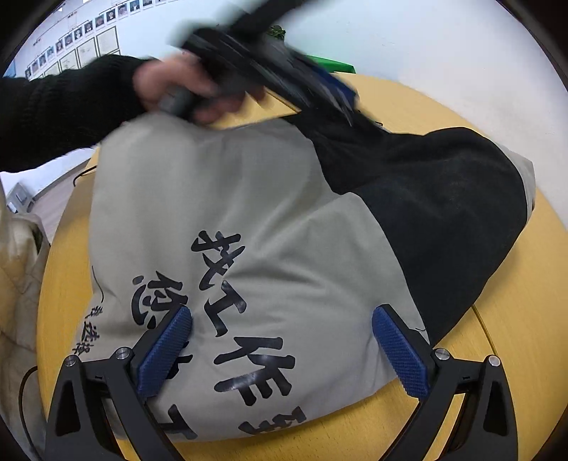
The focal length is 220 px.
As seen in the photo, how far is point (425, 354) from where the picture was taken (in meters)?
0.063

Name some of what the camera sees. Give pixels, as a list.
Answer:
- round wooden table (514, 337)
- black sleeve (444, 198)
- grey garment (248, 198)

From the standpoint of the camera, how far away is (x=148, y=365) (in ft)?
0.209

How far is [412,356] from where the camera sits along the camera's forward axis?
0.067 metres
